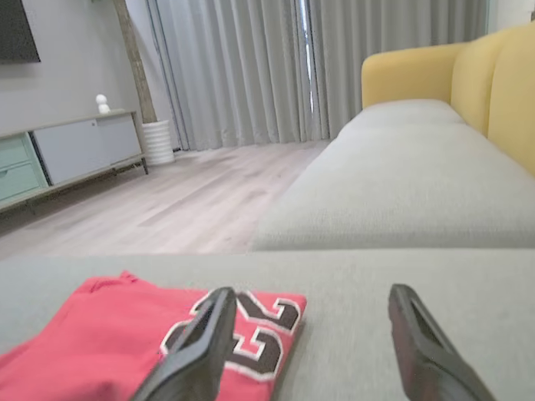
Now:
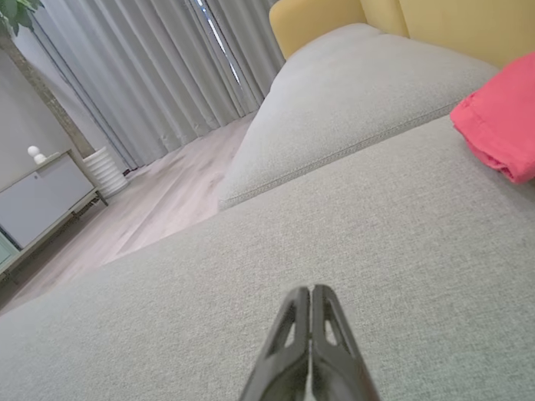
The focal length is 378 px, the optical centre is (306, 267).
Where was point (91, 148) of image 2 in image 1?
[154, 117]
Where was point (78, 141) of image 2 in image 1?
[145, 107]
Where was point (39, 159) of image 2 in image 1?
[103, 109]
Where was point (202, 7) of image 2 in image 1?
[305, 32]
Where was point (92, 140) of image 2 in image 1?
[158, 111]
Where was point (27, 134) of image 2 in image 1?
[101, 82]
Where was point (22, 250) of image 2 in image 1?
[52, 185]
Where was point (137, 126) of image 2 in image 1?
[204, 113]
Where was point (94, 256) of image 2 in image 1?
[115, 218]
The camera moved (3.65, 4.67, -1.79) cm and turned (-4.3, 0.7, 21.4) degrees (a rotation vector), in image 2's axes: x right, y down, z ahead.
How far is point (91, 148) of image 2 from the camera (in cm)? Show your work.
Same point in image 1: (154, 117)
Lens distortion: small
Without the rotation = (154, 117) rotated by (4.3, -0.7, -21.4) degrees = (93, 153)
Parallax in y = 153 − 148 = 5 px, too small to triangulate
Depth ≈ 319.4 cm
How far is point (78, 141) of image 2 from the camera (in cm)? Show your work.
Same point in image 1: (145, 107)
Lens distortion: small
Without the rotation = (145, 107) rotated by (4.3, -0.7, -21.4) degrees = (80, 146)
Parallax in y = 146 − 141 = 5 px, too small to triangulate
Depth ≈ 311.3 cm
